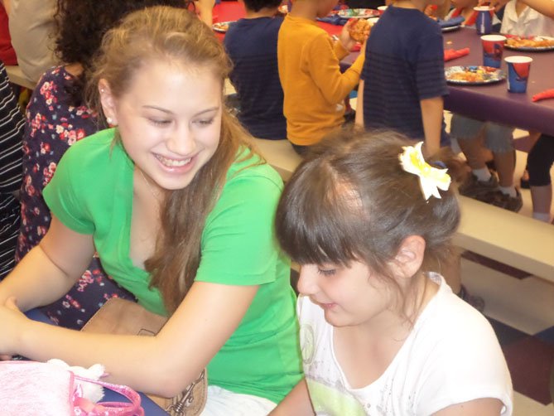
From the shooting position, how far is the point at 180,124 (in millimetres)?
1400

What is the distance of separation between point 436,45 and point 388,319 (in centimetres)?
161

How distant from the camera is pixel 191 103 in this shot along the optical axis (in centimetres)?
138

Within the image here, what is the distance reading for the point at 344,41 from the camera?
3.26 m

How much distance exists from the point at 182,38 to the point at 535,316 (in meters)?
2.05

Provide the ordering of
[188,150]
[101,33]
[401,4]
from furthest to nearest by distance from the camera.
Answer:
[401,4] → [101,33] → [188,150]

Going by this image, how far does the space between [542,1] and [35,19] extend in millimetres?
2384

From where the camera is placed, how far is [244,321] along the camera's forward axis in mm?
1604

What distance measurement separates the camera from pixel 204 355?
1.38 metres

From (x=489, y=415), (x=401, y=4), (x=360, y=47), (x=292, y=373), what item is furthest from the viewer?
(x=360, y=47)

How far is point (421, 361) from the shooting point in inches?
48.4

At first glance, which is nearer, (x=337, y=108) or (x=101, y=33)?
(x=101, y=33)

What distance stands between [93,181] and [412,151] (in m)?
0.73

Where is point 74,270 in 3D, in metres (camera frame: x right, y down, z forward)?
(-0.45, 0.14, 1.77)

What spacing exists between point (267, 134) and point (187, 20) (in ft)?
6.69

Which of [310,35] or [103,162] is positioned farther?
[310,35]

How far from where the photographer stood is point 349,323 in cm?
126

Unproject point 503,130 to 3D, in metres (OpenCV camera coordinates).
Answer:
(1.08, -0.37, 3.73)

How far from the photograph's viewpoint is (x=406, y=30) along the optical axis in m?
2.73

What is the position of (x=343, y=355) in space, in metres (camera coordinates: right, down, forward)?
(0.12, 0.26, 1.39)

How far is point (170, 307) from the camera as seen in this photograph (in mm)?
1549

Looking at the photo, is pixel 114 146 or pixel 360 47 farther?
pixel 360 47

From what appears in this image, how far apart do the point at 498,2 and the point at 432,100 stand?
2.02m
